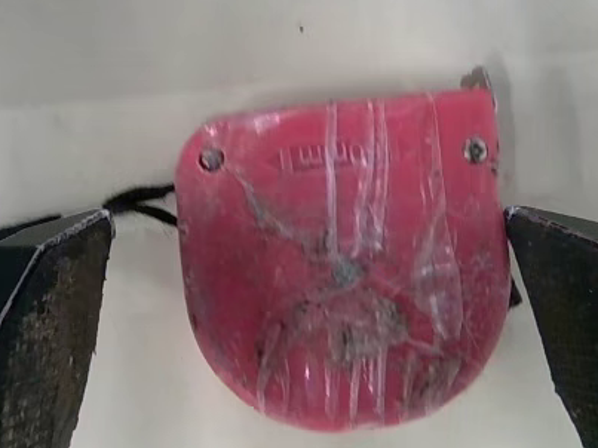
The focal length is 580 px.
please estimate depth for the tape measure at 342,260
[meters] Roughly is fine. Approx. 0.09 meters
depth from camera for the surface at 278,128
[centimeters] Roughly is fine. Approx. 9 centimeters
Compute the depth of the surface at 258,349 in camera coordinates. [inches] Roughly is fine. Approx. 4 inches
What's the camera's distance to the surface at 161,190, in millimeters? Approx. 111 millimeters
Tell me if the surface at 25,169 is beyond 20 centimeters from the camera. No
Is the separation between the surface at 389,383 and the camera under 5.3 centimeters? No
